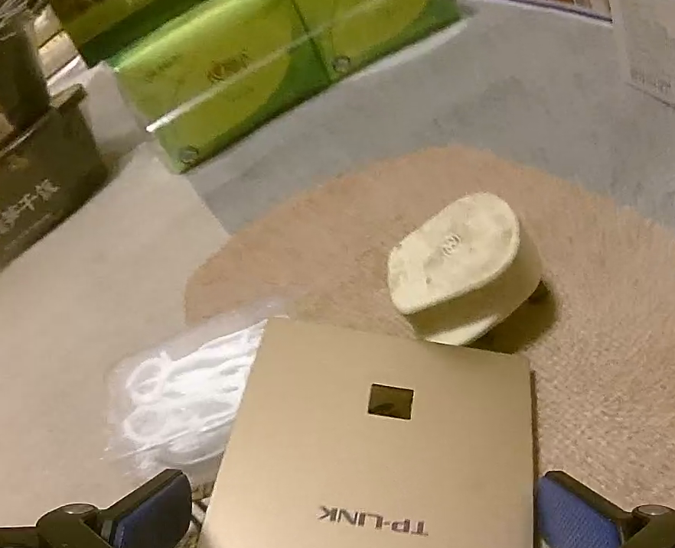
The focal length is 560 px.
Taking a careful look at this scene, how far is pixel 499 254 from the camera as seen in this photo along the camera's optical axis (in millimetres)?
167

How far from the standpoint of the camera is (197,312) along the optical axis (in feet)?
0.88

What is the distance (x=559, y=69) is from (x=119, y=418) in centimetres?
30.3

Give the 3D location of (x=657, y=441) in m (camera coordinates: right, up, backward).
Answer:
(0.093, -0.047, -0.142)

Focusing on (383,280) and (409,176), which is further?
(409,176)

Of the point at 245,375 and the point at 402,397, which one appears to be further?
the point at 245,375

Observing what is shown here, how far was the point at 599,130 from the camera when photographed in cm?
25.8

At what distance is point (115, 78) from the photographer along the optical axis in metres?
0.34

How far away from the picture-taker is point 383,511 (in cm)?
13.6

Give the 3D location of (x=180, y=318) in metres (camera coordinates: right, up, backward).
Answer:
(-0.077, -0.021, -0.271)

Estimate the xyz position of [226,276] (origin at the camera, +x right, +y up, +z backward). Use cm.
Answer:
(-5.5, -0.1, -28.1)

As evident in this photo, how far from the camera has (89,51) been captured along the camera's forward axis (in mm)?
379

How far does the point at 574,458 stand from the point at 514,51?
29.2 cm

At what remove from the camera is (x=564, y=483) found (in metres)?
0.12

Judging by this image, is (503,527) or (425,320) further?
(425,320)

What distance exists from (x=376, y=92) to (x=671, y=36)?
7.76 inches

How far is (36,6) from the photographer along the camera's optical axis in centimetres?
86.0

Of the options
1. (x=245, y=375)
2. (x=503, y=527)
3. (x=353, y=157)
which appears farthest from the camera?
(x=353, y=157)

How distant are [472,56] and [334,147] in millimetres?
123

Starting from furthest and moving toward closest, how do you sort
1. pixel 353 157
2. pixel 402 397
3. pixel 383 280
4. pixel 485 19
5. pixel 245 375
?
pixel 485 19 > pixel 353 157 > pixel 383 280 > pixel 245 375 > pixel 402 397

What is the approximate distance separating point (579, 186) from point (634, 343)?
0.09 metres

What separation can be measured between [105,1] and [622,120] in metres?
0.35

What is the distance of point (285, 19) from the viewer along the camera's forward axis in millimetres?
369
